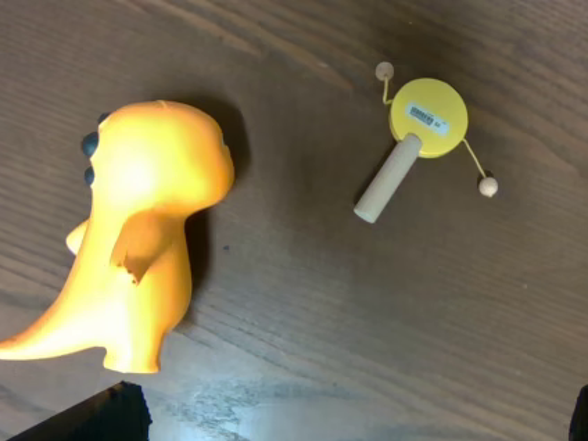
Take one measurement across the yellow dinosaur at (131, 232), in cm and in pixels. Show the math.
True size ≈ 13.0 cm
Endpoints: (77, 350), (190, 107)
Size in pixels = √((190 − 77)² + (350 − 107)²) = 268 px
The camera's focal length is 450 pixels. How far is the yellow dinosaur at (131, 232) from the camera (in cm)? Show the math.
Depth = focal length × true size / size in pixels = 450 × 13.0 / 268 = 21.8 cm
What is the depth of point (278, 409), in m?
0.275
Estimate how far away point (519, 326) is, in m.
0.293
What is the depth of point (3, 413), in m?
0.259
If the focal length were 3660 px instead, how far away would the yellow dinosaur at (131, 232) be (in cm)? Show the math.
Depth = focal length × true size / size in pixels = 3660 × 13.0 / 268 = 177.5 cm
